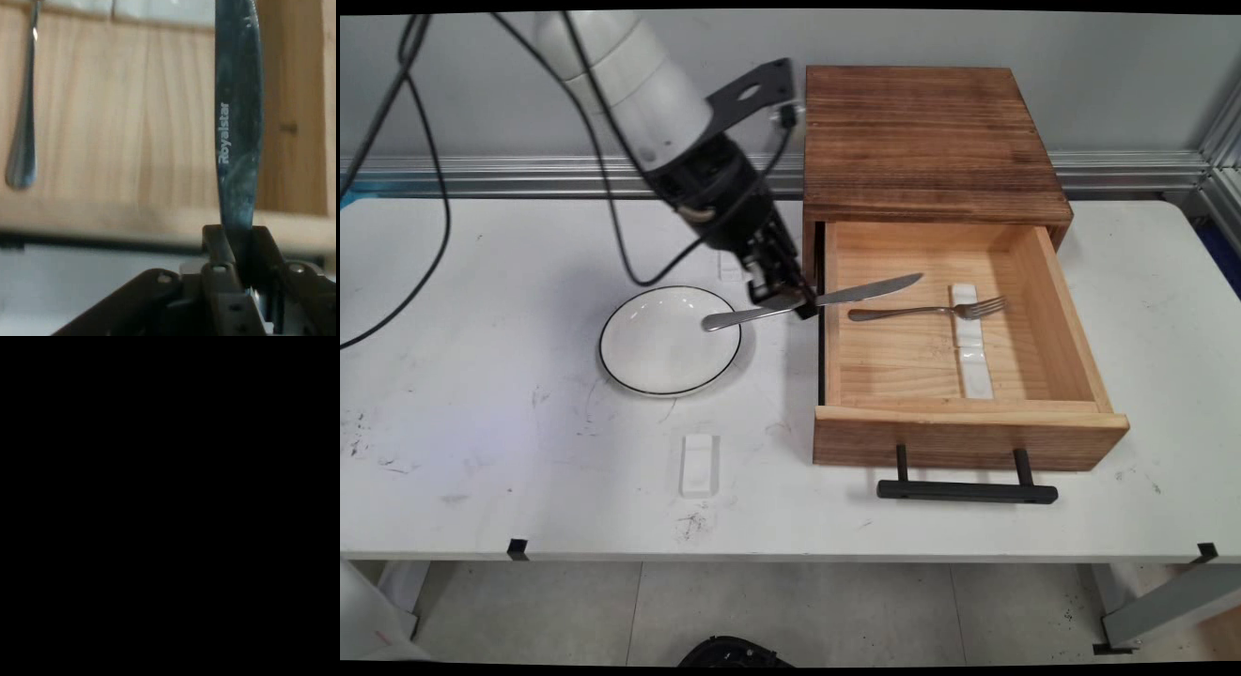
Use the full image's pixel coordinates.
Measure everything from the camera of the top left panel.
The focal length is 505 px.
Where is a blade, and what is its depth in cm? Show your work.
Location: (236, 120)
Edge pixels: (214, 95), (262, 95)
Size in the image = 262 - 214 = 48 px
True size ≈ 1.6 cm
Distance = focal length * true size / size in the image = 505 * 1.6 / 48 = 16.8 cm
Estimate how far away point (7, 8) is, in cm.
40.8
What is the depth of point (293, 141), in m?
0.351
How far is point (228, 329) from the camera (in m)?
0.103
